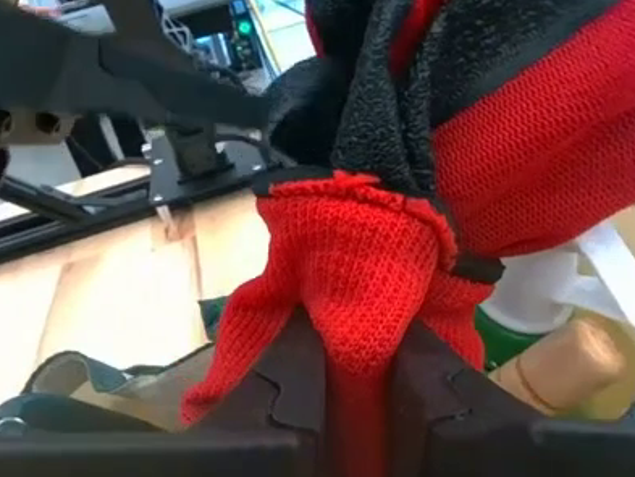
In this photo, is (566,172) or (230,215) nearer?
(566,172)

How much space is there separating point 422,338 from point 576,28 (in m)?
0.055

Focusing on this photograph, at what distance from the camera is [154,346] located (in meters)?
0.375

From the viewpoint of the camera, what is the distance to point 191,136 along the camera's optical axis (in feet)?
1.766

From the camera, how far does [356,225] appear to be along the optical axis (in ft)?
0.292

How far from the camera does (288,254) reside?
9.8cm

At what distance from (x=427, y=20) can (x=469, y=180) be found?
0.029 meters

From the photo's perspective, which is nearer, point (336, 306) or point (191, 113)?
point (336, 306)

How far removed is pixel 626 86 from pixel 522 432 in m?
0.065

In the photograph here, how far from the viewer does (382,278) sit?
3.46 inches

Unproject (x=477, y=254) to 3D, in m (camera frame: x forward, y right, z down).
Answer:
(0.108, 0.032, 0.003)

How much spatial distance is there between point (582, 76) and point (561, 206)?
2.6cm

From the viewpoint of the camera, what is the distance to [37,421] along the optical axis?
11.9 cm

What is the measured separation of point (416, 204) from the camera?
0.086 meters

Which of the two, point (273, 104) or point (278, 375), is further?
point (273, 104)

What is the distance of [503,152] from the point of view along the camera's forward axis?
0.092 metres

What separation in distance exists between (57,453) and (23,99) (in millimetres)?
91

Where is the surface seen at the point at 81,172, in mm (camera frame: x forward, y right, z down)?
(1001, -465, -130)

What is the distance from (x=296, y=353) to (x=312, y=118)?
0.048 meters

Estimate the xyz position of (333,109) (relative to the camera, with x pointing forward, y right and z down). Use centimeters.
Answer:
(10.2, 0.3, -2.5)

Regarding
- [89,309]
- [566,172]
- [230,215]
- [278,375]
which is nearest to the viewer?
[278,375]

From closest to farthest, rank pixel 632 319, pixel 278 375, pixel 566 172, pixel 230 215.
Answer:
pixel 278 375, pixel 566 172, pixel 632 319, pixel 230 215

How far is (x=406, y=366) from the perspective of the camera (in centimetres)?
7.6
